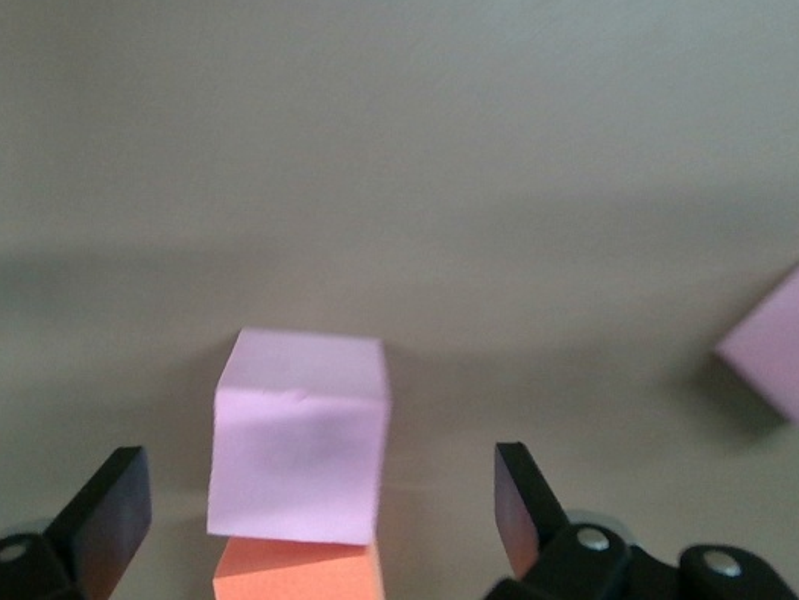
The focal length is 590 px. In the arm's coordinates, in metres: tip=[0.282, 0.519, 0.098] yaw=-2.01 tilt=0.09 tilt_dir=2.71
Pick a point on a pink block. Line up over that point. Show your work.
Pink block: at (301, 436)
Spot straight below the gripper: (331, 387)
Gap right in the image ≈ -0.011 m
Gap up in the image ≈ -0.015 m
Image right, in the arm's axes = (cos(yaw), sin(yaw)) = (cos(-2.01), sin(-2.01)) = (-0.425, -0.905)
Image up, in the arm's axes = (-sin(yaw), cos(yaw)) = (0.905, -0.425)
Move = gap right · image right + gap up · image up = -0.011 · (-0.425, -0.905) + (-0.015) · (0.905, -0.425) = (-0.009, 0.016) m
New position = tip + move = (0.282, 0.519) + (-0.009, 0.016) = (0.273, 0.535) m
Length of the move = √((-0.009)² + 0.016²) = 0.018 m
Lined up to begin with (within 0.02 m)? 0.018 < 0.02, so yes
